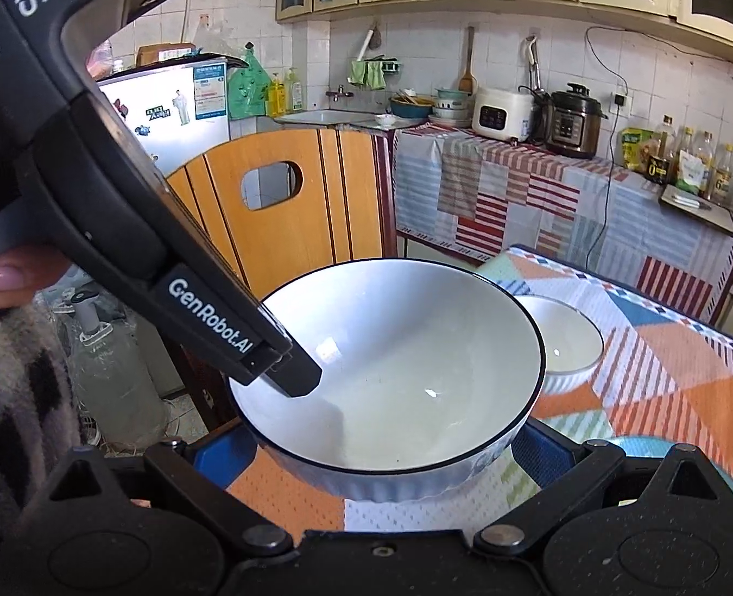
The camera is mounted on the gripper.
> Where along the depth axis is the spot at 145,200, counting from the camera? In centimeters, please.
about 6 cm
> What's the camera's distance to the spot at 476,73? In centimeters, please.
about 162 cm
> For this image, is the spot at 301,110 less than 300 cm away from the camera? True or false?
true
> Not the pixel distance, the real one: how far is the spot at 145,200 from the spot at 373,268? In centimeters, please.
about 12 cm
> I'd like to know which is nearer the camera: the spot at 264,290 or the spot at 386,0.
the spot at 264,290
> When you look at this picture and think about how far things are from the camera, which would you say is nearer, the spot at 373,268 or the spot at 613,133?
the spot at 373,268
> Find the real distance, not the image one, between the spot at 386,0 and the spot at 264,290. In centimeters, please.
about 169 cm
